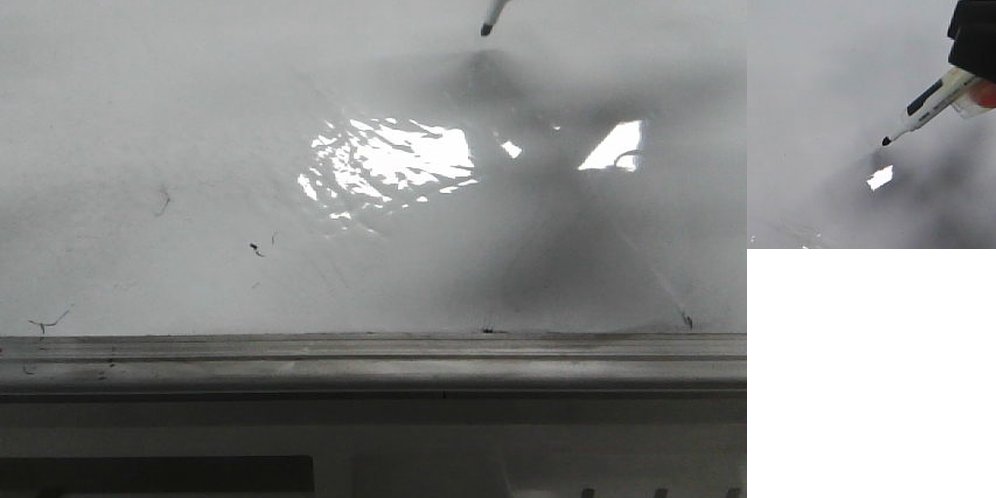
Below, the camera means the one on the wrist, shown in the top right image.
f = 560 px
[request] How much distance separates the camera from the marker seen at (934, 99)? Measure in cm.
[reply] 32.2 cm or so.
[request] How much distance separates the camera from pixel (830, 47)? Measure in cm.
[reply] 35.3 cm or so.
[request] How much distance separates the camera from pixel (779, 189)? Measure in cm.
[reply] 30.2 cm or so.
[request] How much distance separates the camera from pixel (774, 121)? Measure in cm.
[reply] 31.2 cm or so.
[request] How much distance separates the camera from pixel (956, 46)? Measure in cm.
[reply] 28.8 cm or so.
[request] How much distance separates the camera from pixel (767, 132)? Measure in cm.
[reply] 30.7 cm or so.
